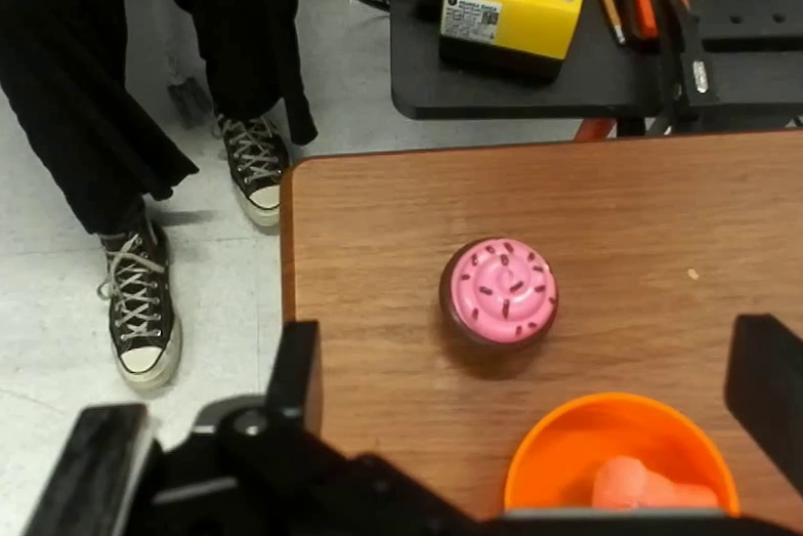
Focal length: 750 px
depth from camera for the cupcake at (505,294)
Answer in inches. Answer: Roughly 11.8 inches
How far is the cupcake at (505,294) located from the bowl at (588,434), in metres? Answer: Roughly 0.076 metres
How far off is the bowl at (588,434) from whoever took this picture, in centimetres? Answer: Roughly 32.4 centimetres
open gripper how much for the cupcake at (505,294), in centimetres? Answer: Roughly 4.7 centimetres
